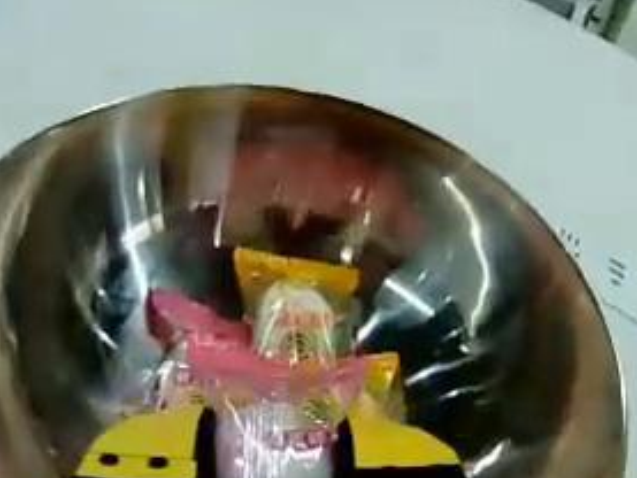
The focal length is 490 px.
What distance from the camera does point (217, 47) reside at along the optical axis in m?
0.373

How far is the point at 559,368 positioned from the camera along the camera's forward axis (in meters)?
0.130

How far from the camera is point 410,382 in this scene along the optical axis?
15.3 cm

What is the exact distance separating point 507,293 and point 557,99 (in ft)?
1.273

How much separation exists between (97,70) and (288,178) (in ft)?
0.779

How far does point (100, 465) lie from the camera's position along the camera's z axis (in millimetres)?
76

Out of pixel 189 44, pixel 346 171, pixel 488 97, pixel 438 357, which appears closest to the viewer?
pixel 438 357

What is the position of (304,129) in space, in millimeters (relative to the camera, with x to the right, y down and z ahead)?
(-5, -39, 172)

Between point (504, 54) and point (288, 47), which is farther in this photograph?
point (504, 54)

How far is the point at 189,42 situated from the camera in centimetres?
37.1

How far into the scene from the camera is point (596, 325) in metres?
0.132

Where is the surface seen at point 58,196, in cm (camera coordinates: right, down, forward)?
(-8.2, -1.2, 13.8)

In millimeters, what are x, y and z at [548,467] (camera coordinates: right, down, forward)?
(64, 65, 113)

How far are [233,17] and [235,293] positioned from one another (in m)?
0.342

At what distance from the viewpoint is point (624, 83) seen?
0.551 meters

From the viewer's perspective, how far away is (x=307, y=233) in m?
0.171

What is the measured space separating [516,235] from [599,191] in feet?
0.845

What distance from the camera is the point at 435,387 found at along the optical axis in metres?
0.148

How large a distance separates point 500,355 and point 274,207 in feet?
0.300

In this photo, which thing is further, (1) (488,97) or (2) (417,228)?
(1) (488,97)

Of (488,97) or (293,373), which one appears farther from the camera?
(488,97)

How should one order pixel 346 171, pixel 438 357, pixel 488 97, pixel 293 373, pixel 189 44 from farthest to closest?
1. pixel 488 97
2. pixel 189 44
3. pixel 346 171
4. pixel 438 357
5. pixel 293 373

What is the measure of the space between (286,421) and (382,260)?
0.242 ft
